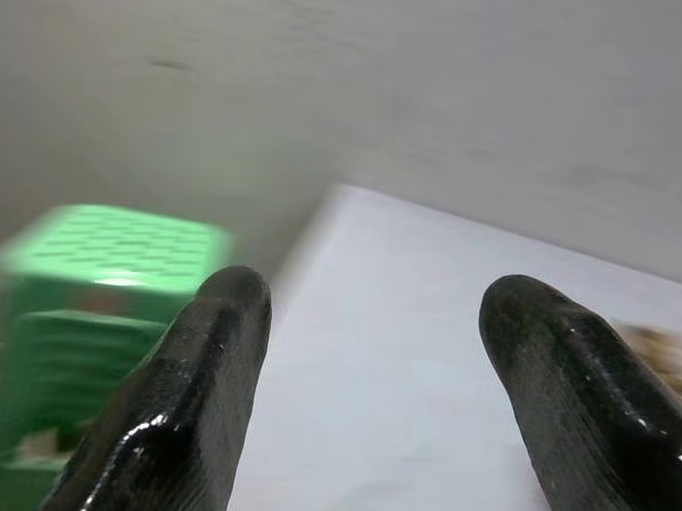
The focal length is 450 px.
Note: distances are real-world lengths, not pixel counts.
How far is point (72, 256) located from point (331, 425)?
520 millimetres

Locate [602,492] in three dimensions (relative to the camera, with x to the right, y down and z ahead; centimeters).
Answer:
(3.5, 3.2, 6.0)

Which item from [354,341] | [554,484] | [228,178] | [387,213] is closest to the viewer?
[554,484]

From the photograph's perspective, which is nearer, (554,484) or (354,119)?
(554,484)

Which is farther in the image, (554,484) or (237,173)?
(237,173)

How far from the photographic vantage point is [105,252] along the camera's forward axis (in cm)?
63.0

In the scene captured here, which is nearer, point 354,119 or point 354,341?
point 354,341

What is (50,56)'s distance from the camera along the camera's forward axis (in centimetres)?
81.2

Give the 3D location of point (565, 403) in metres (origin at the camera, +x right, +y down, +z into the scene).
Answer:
(0.034, 0.023, 0.068)

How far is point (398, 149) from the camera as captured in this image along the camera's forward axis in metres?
0.84

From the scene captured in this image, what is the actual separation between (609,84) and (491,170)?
260mm

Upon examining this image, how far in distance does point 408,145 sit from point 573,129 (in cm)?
30.8

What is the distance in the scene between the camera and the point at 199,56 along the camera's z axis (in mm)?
794

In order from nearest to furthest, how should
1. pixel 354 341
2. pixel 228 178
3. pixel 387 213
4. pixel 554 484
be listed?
pixel 554 484, pixel 354 341, pixel 387 213, pixel 228 178

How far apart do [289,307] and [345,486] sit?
0.501 feet

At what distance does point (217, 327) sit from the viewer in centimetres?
7.1

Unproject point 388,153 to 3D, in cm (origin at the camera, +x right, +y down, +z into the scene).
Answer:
(9.0, -19.1, 83.8)

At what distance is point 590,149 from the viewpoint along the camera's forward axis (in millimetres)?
824

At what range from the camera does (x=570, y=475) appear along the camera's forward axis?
6.7 centimetres

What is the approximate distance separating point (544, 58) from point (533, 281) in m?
0.87

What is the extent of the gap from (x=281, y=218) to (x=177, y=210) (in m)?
0.21

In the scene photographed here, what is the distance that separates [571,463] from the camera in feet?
0.22

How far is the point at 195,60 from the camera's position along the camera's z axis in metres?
0.80
